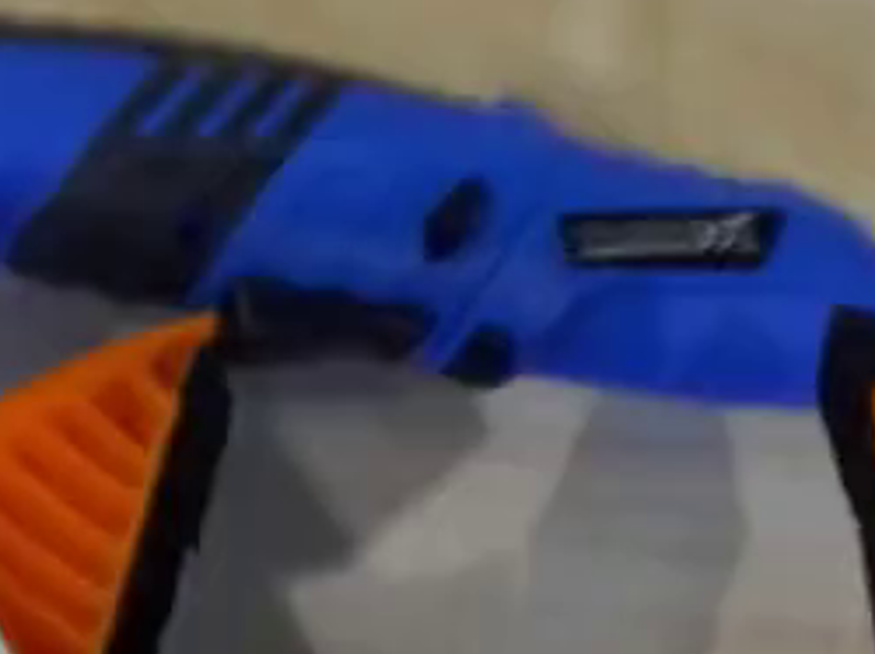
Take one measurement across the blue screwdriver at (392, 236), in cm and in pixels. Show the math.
Physical size ≈ 4.1 cm
Endpoints: (377, 341), (413, 92)
Size in the image = √((413 - 377)² + (341 - 92)²) = 252 px
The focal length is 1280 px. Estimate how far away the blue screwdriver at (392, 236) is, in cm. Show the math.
Depth = focal length × physical size / size in the image = 1280 × 4.1 / 252 = 20.8 cm
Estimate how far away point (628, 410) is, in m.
0.272
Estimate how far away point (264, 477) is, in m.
0.235
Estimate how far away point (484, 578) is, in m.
0.255
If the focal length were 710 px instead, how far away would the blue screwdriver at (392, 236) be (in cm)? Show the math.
Depth = focal length × physical size / size in the image = 710 × 4.1 / 252 = 11.6 cm
